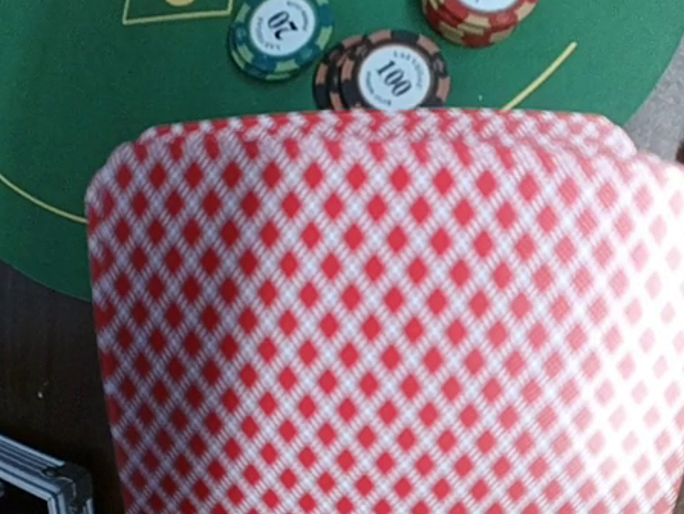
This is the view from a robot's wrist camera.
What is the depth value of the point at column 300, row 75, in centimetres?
Around 19.7cm
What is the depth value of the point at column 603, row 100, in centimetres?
Around 17.9cm
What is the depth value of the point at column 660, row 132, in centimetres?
Around 17.7cm
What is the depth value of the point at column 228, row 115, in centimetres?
Around 20.4cm
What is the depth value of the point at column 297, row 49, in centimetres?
Around 18.7cm
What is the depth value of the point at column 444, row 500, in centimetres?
Around 4.5cm
